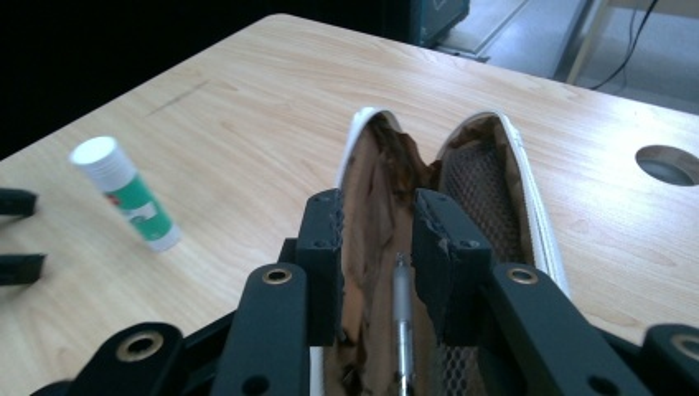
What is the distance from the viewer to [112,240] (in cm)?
29.4

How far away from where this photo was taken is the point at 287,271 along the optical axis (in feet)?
0.23

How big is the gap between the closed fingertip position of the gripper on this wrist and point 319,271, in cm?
4.3

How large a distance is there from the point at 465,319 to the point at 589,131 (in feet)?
1.11

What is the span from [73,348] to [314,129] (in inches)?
10.27

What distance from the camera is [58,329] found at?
0.25 meters

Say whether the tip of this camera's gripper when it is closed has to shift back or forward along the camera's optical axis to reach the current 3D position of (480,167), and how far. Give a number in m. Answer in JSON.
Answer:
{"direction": "forward", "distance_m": 0.080}

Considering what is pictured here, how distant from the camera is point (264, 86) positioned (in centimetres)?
43.1

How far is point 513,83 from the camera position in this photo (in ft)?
1.29

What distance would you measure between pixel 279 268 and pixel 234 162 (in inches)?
11.55

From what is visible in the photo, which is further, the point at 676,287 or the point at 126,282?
the point at 126,282

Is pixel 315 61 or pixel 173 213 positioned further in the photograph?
pixel 315 61

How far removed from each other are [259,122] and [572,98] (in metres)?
0.33

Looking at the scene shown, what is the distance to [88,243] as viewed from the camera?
29.4 centimetres

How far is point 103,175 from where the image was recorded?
0.719 feet

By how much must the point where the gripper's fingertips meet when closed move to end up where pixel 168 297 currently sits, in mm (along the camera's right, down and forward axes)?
(-137, 65, 142)

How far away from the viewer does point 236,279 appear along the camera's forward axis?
25.9cm

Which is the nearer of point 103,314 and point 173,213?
point 103,314

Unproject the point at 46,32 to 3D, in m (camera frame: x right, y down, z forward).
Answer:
(-0.567, -0.311, 0.670)

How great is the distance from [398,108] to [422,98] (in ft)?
0.10

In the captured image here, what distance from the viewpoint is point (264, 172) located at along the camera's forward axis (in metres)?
0.33

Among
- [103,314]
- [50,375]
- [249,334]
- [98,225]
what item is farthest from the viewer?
[98,225]

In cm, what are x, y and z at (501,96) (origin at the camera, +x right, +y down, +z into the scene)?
(16.2, -10.7, 37.8)

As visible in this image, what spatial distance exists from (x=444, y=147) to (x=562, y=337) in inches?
7.41

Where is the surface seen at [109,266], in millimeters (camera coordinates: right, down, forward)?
(-186, 54, 277)

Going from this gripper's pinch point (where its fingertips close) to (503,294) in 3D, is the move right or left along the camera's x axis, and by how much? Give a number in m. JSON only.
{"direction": "right", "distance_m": 0.019}

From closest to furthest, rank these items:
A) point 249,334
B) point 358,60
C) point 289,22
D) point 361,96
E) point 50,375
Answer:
point 249,334
point 50,375
point 361,96
point 358,60
point 289,22
